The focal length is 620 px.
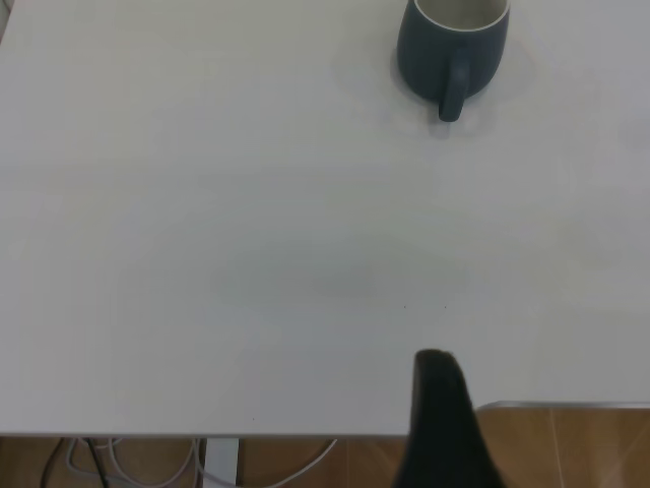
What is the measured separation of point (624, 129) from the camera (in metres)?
0.542

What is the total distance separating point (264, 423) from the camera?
42.9cm

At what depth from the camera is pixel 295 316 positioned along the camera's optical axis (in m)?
0.463

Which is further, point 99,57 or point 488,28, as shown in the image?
point 99,57

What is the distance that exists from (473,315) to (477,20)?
24.9cm

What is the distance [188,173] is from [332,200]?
122 mm

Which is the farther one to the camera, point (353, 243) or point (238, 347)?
point (353, 243)

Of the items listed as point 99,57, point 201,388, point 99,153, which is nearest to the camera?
point 201,388

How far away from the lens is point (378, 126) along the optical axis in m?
0.540

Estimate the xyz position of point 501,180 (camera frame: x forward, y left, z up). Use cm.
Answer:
(51.8, -14.0, 5.9)

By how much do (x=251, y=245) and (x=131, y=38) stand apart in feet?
0.805

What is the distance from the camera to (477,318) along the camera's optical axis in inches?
18.27

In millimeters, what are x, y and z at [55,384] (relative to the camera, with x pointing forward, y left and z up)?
(439, 193, -93)

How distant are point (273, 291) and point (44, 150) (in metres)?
0.233

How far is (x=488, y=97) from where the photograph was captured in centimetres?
55.6

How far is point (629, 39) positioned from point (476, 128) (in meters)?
0.184

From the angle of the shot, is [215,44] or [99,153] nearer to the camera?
[99,153]

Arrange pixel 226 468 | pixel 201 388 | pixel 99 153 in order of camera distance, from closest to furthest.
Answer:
1. pixel 201 388
2. pixel 99 153
3. pixel 226 468

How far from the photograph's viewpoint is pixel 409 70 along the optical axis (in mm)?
535

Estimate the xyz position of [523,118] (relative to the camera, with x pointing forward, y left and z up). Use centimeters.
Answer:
(54.6, -16.7, 11.6)

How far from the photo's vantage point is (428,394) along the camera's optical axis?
0.352ft

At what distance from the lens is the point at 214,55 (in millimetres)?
572

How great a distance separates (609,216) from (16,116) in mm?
502
